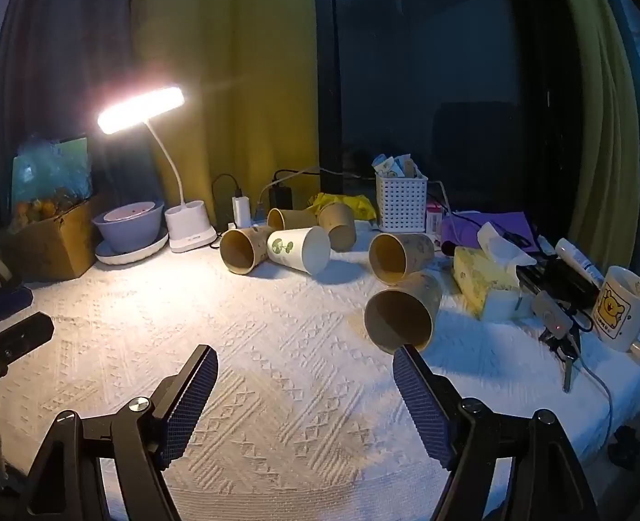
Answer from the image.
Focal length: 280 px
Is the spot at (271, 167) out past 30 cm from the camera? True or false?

true

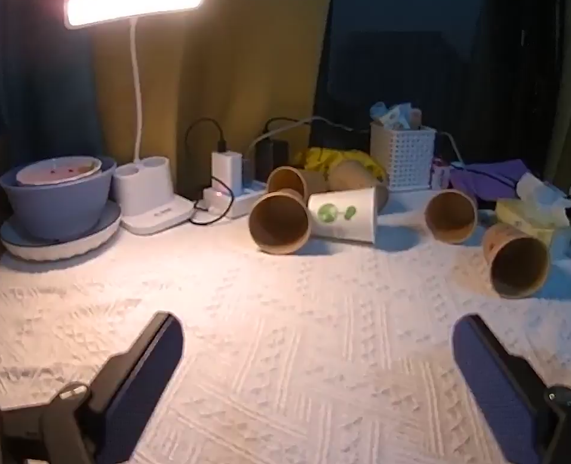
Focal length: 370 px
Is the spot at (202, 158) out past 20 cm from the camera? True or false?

true

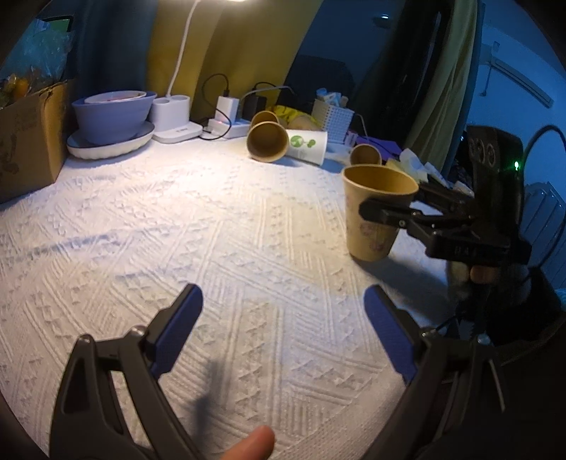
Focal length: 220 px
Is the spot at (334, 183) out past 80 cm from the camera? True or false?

false

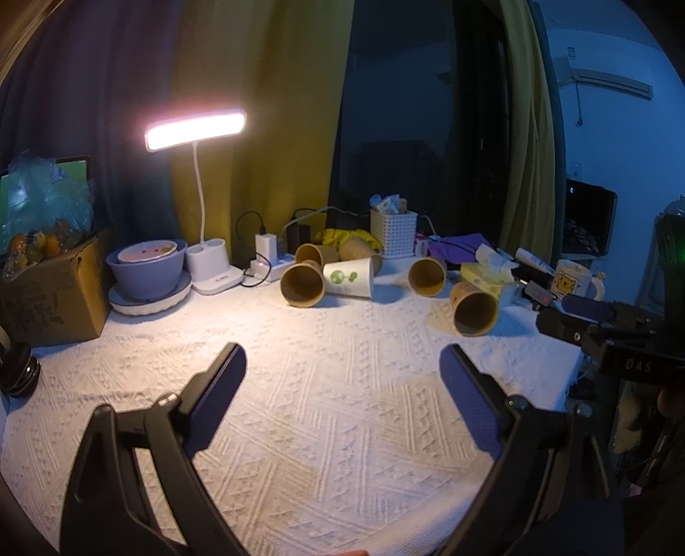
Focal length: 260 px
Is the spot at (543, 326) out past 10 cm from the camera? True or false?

true

